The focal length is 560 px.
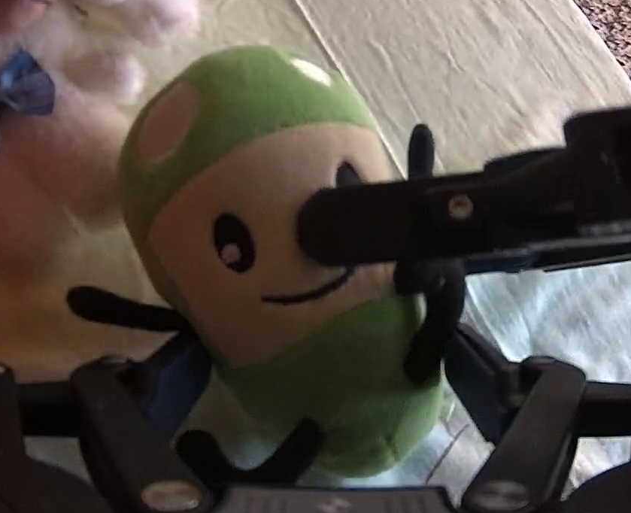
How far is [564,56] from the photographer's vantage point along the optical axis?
0.298 meters

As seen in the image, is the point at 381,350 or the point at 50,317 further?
the point at 50,317

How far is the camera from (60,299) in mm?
186

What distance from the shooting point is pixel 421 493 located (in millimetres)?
64

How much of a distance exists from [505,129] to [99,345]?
209mm

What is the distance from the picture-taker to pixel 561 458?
0.070m

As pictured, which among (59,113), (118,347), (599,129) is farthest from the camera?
(118,347)

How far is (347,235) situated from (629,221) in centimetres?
6.0

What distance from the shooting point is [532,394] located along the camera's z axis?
0.291 ft

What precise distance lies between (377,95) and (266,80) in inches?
5.23

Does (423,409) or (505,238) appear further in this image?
(423,409)

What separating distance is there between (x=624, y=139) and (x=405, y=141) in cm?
17.3

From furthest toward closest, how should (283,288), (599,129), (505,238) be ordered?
(283,288), (505,238), (599,129)

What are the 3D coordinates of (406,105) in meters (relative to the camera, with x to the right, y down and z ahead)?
(0.043, -0.071, 0.254)

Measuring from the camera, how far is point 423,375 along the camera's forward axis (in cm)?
13.5

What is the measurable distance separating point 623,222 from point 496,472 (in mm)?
44

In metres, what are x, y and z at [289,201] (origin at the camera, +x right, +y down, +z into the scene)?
(-0.006, -0.012, 0.126)

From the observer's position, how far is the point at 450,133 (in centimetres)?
25.2

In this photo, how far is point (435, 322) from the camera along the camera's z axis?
132 millimetres

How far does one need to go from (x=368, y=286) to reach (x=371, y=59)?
0.551ft

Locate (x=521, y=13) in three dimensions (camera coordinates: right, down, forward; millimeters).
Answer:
(127, -148, 303)

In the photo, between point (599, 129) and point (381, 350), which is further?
point (381, 350)

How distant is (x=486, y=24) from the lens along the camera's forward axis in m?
0.291
